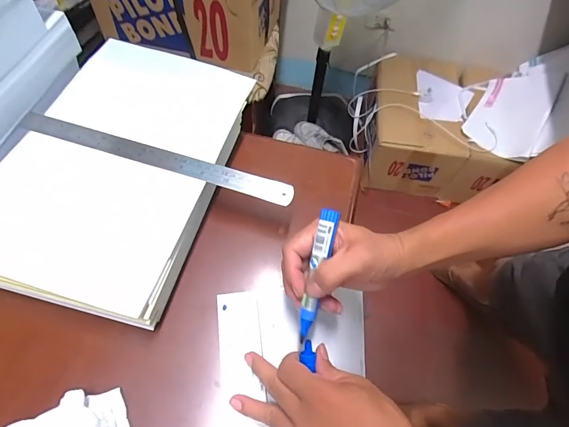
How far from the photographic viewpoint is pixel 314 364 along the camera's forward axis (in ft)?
1.146

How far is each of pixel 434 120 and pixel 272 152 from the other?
958mm

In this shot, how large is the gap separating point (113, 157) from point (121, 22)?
74.5 cm

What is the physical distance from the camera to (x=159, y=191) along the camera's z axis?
42.0 centimetres

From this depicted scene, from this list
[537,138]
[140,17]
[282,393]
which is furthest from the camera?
[537,138]

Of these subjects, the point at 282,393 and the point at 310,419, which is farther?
the point at 282,393

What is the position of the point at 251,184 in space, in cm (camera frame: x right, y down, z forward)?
(-3.6, -3.2, 41.1)

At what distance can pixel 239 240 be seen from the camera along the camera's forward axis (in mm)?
434

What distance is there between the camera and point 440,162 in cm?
123.4

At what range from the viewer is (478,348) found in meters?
1.227

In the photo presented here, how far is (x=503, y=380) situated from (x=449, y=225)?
45.25 inches

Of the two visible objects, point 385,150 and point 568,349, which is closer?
point 568,349

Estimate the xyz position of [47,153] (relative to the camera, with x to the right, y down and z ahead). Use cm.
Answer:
(-26.9, -6.8, 42.4)

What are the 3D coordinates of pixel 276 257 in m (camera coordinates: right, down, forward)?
(-0.009, 0.051, 0.432)

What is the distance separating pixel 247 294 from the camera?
408mm

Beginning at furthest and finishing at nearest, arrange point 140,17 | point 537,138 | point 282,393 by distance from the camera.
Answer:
point 537,138, point 140,17, point 282,393

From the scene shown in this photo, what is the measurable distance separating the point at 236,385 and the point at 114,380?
0.115 meters

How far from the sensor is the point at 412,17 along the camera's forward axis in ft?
4.140

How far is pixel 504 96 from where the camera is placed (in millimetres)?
1262

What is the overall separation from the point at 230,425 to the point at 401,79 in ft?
4.617

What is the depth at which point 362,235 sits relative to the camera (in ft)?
1.112

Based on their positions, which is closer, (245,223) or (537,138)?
(245,223)

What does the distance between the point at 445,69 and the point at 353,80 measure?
0.357 meters
